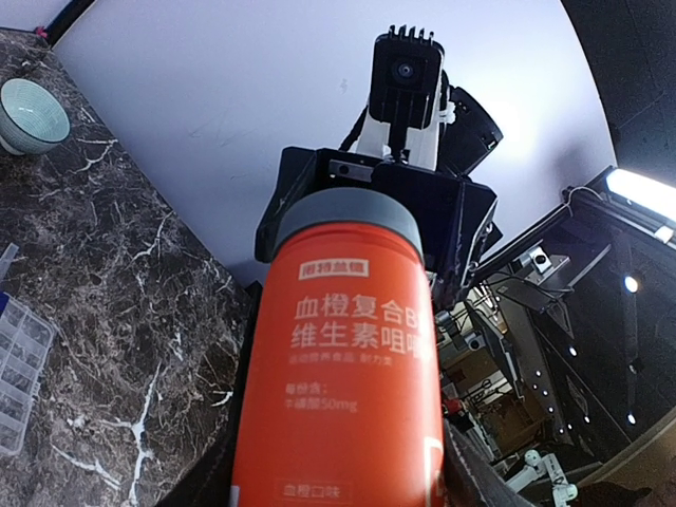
Pixel column 336, row 432: more than 100mm from the lens or not? Yes or no?
Answer:
no
What's the distance to pixel column 276, row 420 from the camera position?
Answer:
69mm
quick check: pixel column 190, row 414 or pixel column 145, row 78 closer to cam?
Answer:
pixel column 190, row 414
What's the distance between pixel column 145, row 78 and pixel column 445, row 453?
Answer:
758mm
Is it pixel column 423, row 429 or pixel column 538, row 150 that's farther from the camera?
Answer:
pixel column 538, row 150
Are the camera and pixel column 445, row 453 separated by more than 50mm? Yes or no?
Answer:
yes
